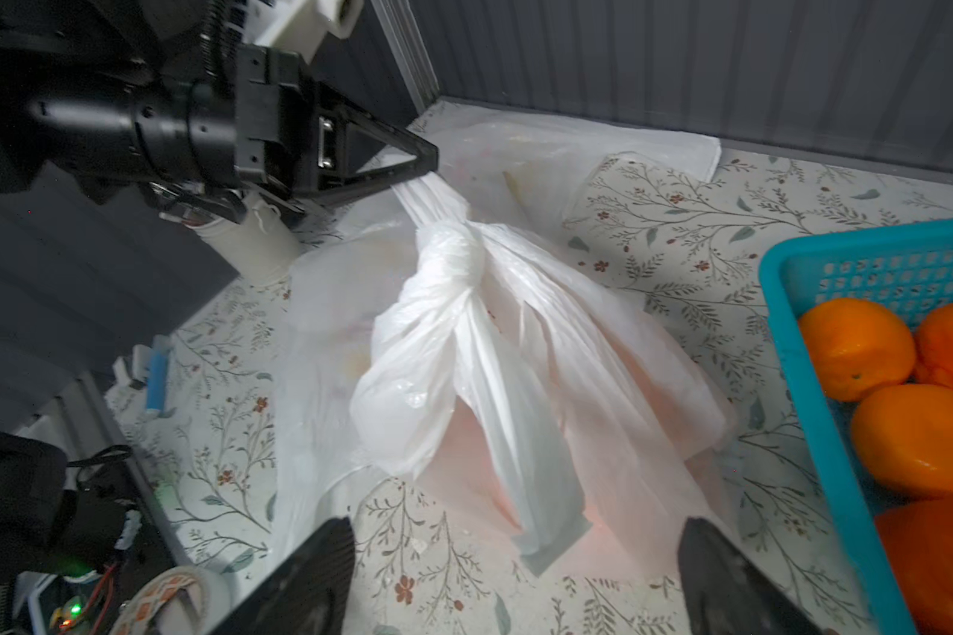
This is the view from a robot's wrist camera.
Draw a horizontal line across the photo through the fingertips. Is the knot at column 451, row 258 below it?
no
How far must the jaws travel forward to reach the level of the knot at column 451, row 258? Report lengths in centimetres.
12.4 centimetres
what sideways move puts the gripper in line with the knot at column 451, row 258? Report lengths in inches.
1.4 inches to the left
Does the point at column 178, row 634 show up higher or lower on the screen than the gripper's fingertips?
lower
